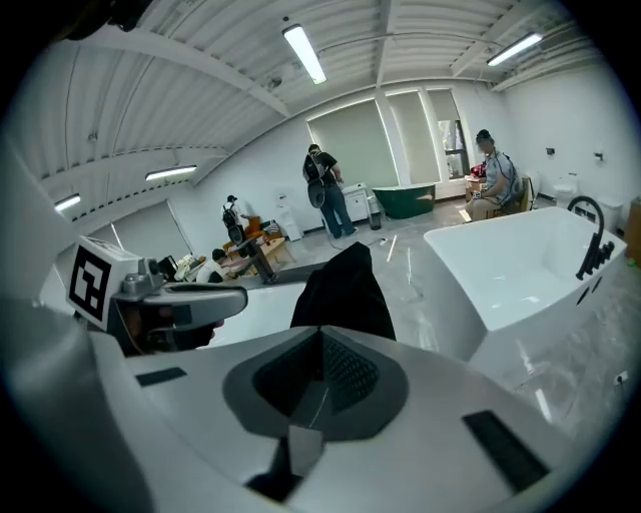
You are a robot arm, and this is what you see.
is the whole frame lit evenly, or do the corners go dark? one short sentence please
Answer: the corners go dark, with a black fisheye border around the view.
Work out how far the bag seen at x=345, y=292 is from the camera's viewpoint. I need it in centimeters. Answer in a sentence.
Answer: Its depth is about 28 cm.
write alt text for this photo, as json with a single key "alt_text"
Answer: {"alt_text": "fisheye view from a gripper of a white room with bathtubs, a few people and tall windows with shades"}
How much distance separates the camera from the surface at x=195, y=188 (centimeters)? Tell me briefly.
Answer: Approximately 387 cm.
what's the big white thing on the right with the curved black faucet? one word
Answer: bathtub
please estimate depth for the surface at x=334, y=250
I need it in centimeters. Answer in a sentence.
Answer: It's 248 cm away.
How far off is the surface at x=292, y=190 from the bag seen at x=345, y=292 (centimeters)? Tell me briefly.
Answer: Just about 365 cm.
